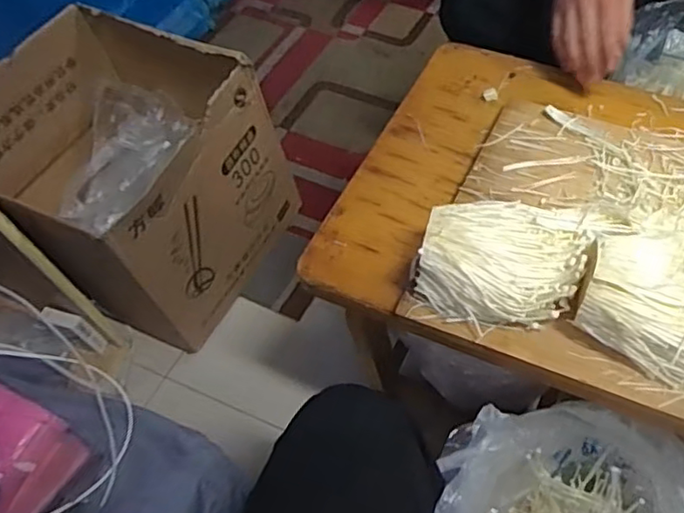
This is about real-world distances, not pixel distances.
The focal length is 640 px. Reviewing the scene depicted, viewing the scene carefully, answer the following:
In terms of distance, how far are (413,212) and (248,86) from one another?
0.493 meters

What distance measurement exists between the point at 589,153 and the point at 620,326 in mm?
250

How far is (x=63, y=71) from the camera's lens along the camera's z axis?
4.179ft

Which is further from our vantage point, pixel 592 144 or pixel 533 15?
pixel 533 15

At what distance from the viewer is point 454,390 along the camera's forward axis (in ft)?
2.998

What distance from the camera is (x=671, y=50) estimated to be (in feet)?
3.066

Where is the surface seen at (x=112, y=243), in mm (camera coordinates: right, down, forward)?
(-313, -17, 968)

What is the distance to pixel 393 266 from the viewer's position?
0.686 metres

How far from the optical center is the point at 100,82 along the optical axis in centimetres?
132.8

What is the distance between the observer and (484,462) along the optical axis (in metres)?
0.692

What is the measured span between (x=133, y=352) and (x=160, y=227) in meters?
0.345

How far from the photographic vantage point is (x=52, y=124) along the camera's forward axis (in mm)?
1307

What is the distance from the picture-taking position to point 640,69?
3.097 ft

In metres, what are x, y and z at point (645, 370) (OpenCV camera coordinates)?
(0.271, 0.102, 0.530)

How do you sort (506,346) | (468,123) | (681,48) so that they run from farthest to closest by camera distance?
1. (681,48)
2. (468,123)
3. (506,346)

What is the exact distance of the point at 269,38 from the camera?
173.6 centimetres

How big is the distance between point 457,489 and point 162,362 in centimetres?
71.3

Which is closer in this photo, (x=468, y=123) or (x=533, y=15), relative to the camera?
(x=468, y=123)

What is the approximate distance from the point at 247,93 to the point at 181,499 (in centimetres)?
66.0

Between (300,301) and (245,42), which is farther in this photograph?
(245,42)

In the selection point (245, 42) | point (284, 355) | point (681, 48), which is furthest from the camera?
point (245, 42)

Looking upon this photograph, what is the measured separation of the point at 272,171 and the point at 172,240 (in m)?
0.270

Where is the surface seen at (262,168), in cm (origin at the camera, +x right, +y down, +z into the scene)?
(-13.7, -16.0, 121.2)
